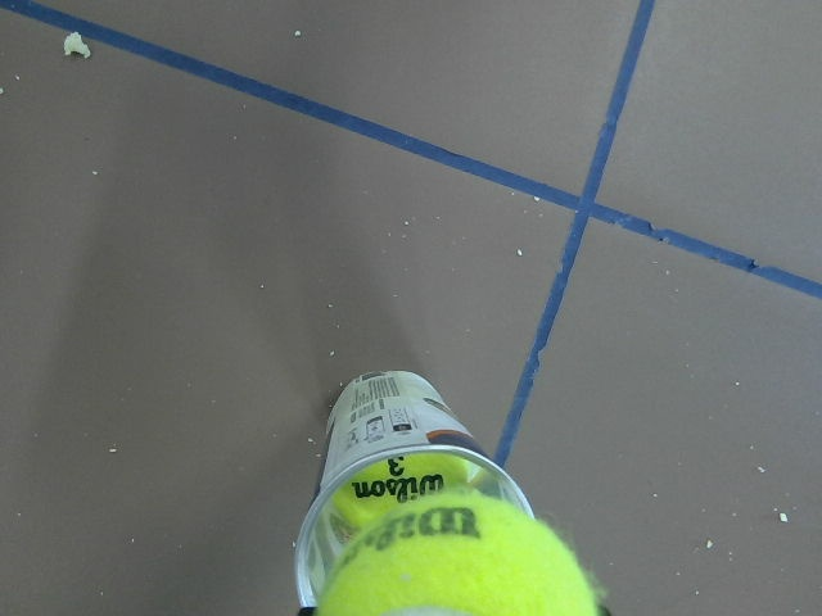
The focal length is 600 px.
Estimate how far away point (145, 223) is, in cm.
38.0
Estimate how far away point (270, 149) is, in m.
0.384
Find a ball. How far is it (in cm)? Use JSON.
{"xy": [452, 552], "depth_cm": 13.4}
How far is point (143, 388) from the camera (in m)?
0.384
